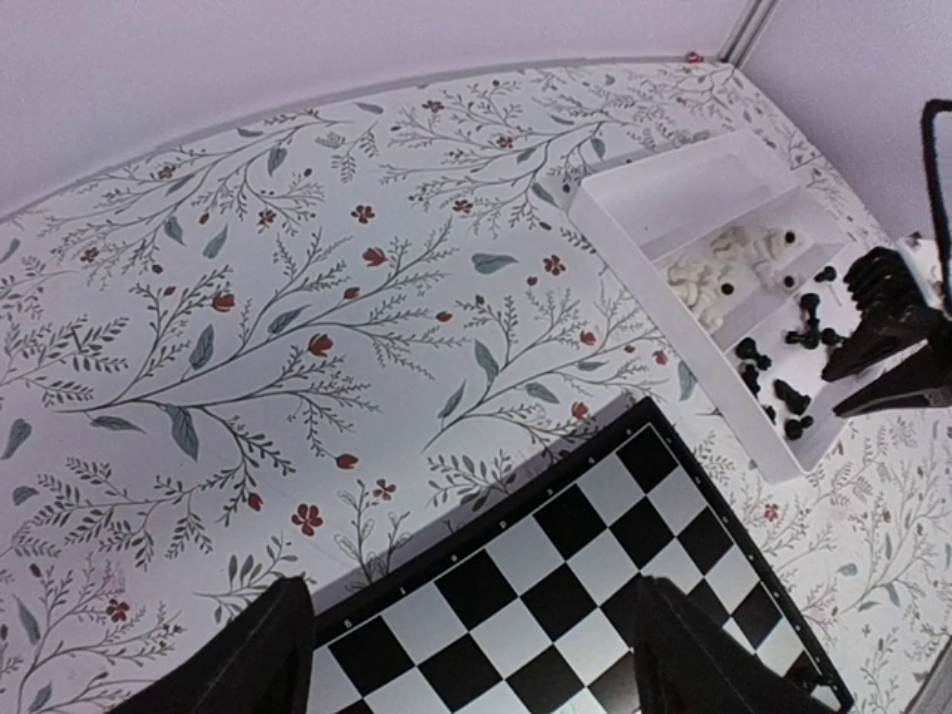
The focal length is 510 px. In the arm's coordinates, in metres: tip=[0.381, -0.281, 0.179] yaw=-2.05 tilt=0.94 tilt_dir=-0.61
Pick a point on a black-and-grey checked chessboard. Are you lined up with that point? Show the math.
Black-and-grey checked chessboard: at (507, 621)
Where the gripper would land if it went straight down: (418, 599)
Error right in the picture ~ 0.045 m
Error up in the picture ~ -0.011 m
Picture right, in the arm's axes = (cos(yaw), sin(yaw)) = (cos(-2.05), sin(-2.05)) = (-0.461, -0.887)
Picture up, in the arm's axes = (-sin(yaw), cos(yaw)) = (0.887, -0.461)
Move = error right * picture right + error up * picture up = 0.045 * (-0.461, -0.887) + (-0.011) * (0.887, -0.461) = (-0.031, -0.035) m
Target = tip + move = (0.381, -0.281) + (-0.031, -0.035) = (0.350, -0.316) m
Length of the move = sqrt((-0.031)**2 + (-0.035)**2) = 0.047 m
Lined up (within 0.02 m)? 0.047 >= 0.02, so no
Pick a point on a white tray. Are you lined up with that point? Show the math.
White tray: at (649, 211)
Where the gripper would land if it went straight down: (418, 599)
Error right in the picture ~ 0.181 m
Error up in the picture ~ 0.290 m
Picture right, in the arm's axes = (cos(yaw), sin(yaw)) = (cos(-2.05), sin(-2.05)) = (-0.461, -0.887)
Picture up, in the arm's axes = (-sin(yaw), cos(yaw)) = (0.887, -0.461)
Move = error right * picture right + error up * picture up = 0.181 * (-0.461, -0.887) + 0.290 * (0.887, -0.461) = (0.174, -0.294) m
Target = tip + move = (0.381, -0.281) + (0.174, -0.294) = (0.555, -0.575) m
Length of the move = sqrt(0.174**2 + (-0.294)**2) = 0.342 m
Lined up (within 0.02 m)? 0.342 >= 0.02, so no
